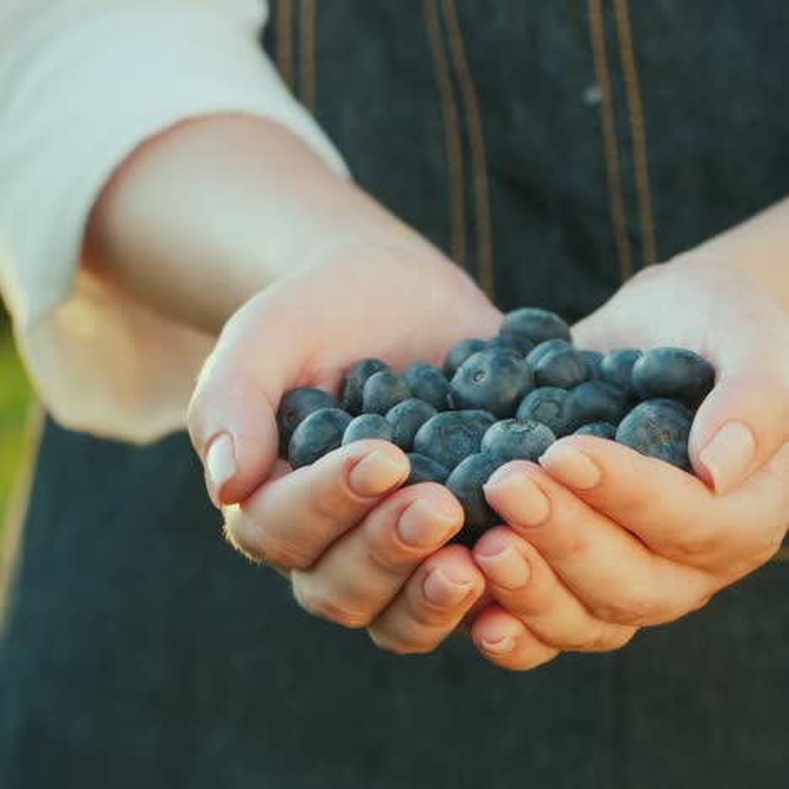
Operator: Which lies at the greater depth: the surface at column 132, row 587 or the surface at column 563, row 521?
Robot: the surface at column 132, row 587
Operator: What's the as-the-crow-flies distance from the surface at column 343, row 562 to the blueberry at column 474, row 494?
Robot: approx. 30 mm
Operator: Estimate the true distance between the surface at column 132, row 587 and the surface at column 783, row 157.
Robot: approx. 218 mm
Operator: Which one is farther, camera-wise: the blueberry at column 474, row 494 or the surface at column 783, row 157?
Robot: the surface at column 783, row 157
